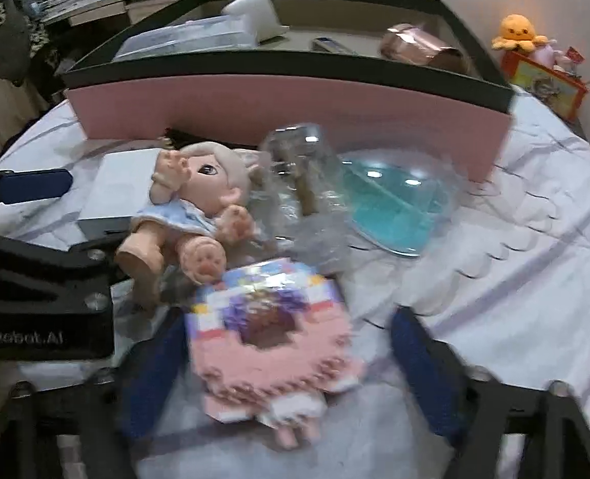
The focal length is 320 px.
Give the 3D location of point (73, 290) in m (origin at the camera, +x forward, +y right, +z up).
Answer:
(0.078, -0.067, -0.016)

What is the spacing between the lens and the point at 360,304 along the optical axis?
119mm

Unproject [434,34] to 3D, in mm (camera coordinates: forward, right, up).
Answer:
(259, 150, 215)

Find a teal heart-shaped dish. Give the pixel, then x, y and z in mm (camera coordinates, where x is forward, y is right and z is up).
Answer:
(398, 207), at (136, 46, 14)

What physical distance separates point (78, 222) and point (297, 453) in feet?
0.445

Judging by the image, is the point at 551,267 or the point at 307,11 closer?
the point at 551,267

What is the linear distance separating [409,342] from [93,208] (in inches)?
5.70

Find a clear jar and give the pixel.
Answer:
(305,171)

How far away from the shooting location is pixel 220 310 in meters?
0.098

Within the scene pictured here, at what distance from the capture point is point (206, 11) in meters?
0.298

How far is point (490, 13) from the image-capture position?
2.594 ft

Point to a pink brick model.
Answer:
(275, 340)

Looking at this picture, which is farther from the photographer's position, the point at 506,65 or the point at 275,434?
the point at 506,65

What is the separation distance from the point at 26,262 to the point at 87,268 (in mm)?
22

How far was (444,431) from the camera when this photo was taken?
0.209 feet

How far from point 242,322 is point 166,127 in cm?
14.0

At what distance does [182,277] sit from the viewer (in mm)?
128

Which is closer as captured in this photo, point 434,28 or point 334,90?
point 334,90

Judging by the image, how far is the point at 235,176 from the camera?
12.7 centimetres

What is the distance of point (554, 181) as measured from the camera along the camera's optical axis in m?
0.153
